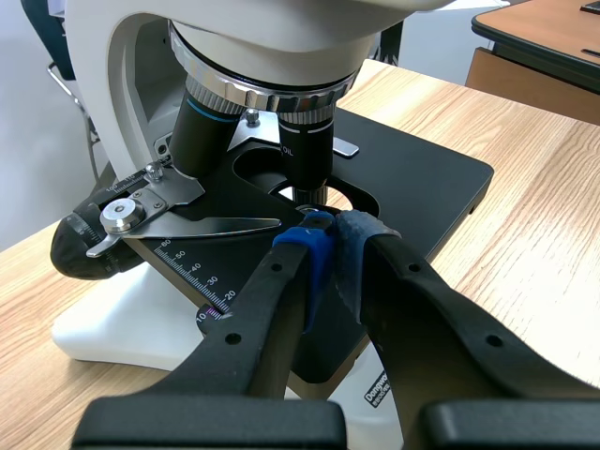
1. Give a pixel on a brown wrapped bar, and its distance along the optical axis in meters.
I can't answer that: there isn't a brown wrapped bar in the photo.
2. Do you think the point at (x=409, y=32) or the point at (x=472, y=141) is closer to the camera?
The point at (x=472, y=141)
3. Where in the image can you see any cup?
I can't see the cup here.
